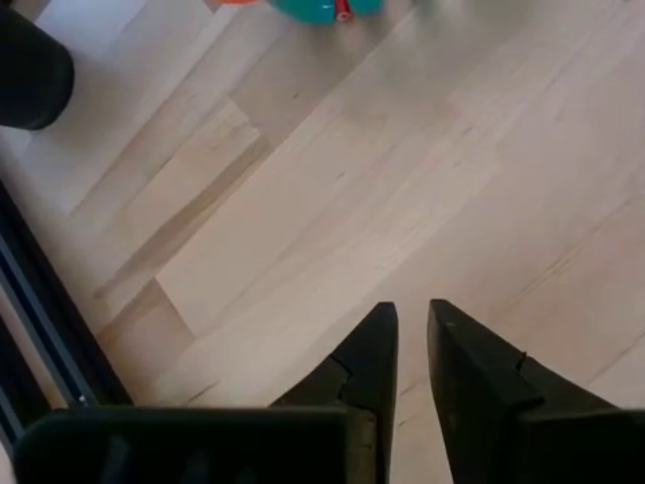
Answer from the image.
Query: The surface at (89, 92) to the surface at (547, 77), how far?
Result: 28.3 cm
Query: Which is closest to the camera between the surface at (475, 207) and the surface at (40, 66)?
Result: The surface at (475, 207)
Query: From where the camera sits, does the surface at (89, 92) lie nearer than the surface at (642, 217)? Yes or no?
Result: No
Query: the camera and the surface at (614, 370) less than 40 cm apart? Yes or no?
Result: Yes
